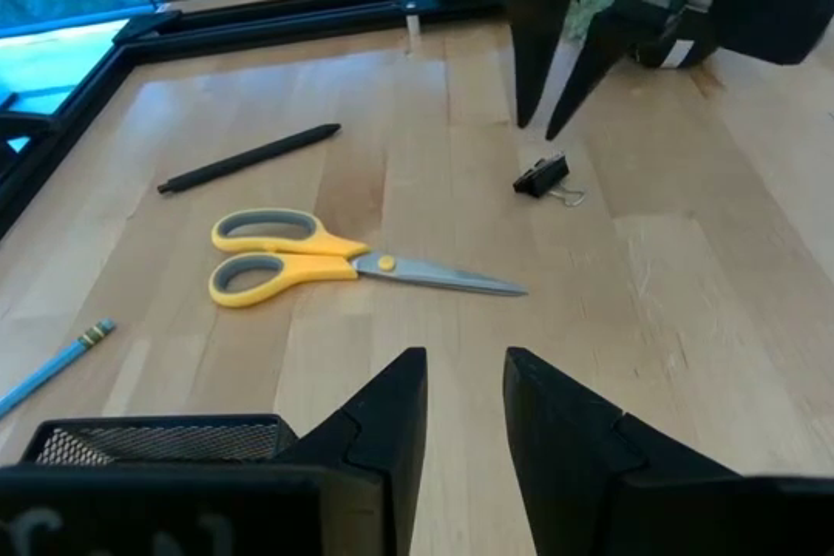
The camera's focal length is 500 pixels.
Q: My fingers vs the teal pencil at <93, 337>: how far apart, left to right, in cm?
A: Left by 20.2 cm
Q: What is the lateral distance, with direction, from the gripper tips to the black clip at <538, 184>, in cm?
A: Right by 6.3 cm
Q: How far forward until the jaws are level with the teal pencil at <93, 337>, in cm?
A: 16.4 cm
Q: Where is the black clip at <538, 184> vertically relative to where my hand is pointing, in the wrist camera image, in cm?
A: Up by 0.7 cm
